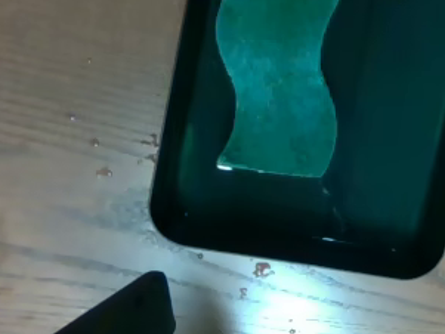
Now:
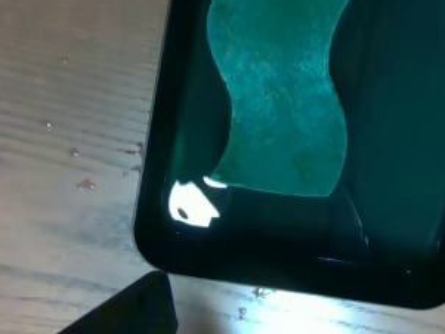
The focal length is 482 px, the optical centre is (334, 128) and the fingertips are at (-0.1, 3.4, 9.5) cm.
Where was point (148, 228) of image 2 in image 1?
[163, 207]
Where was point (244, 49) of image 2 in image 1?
[248, 47]
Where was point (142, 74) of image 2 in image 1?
[157, 74]
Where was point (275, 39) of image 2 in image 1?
[274, 38]
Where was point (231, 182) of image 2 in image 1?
[235, 164]
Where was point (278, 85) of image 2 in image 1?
[276, 78]
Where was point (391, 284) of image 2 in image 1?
[377, 262]
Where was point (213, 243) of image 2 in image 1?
[220, 222]
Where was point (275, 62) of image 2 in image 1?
[274, 58]
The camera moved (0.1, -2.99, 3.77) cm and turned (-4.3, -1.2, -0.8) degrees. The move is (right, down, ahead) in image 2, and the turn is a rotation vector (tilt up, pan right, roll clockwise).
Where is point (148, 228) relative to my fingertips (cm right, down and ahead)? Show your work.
Same point in image 1: (163, 207)
Lens distortion: small
Without the rotation = (163, 207) rotated by (4.3, 1.2, 0.8) degrees = (175, 168)
Parallax in y = 168 - 228 = -60 px
Pixels from centre = 168 - 128 = 40 px
Depth = (focal length × move down - pixels from centre × move ahead) / parallax = (482 × (-2.99) - 40 × 3.77) / (-60) = (-1441.18 - 150.8) / (-60) = -1591.98 / (-60) = 26.5 cm
Right of the camera = (x - centre x) × depth / focal length = (148 - 334) × 26.5 / 482 = -10.2 cm
Down from the camera = (y - centre y) × depth / focal length = (228 - 128) × 26.5 / 482 = 5.5 cm
From the fingertips = (right, down, depth) - fingertips = (-10.2, 5.5, 26.5) - (-0.1, 3.4, 9.5) = (-10.1, 2.1, 17.0) cm
Between the fingers? no
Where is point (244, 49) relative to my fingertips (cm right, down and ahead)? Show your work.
Same point in image 1: (248, 47)
Lens distortion: small
Without the rotation = (248, 47) rotated by (4.3, 1.2, 0.8) degrees = (259, 8)
Parallax in y = 8 - 49 = -41 px
Pixels from centre = 8 - 128 = -120 px
Depth = (focal length × move down - pixels from centre × move ahead) / parallax = (482 × (-2.99) - (-120) × 3.77) / (-41) = (-1441.18 - (-452.4)) / (-41) = -988.78 / (-41) = 24.1 cm
Right of the camera = (x - centre x) × depth / focal length = (244 - 334) × 24.1 / 482 = -4.5 cm
Down from the camera = (y - centre y) × depth / focal length = (49 - 128) × 24.1 / 482 = -4.0 cm
From the fingertips = (right, down, depth) - fingertips = (-4.5, -4.0, 24.1) - (-0.1, 3.4, 9.5) = (-4.4, -7.4, 14.6) cm
Between the fingers? no
